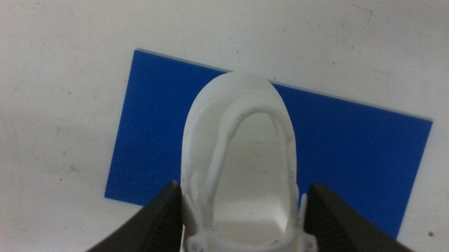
side offset the shoe located at (242, 161) (cm):
0.3 right
estimated depth of the shoe located at (242, 161) (cm):
15.1
up/down move to align with the shoe located at (242, 161) (tool frame) (cm):
0.4 up
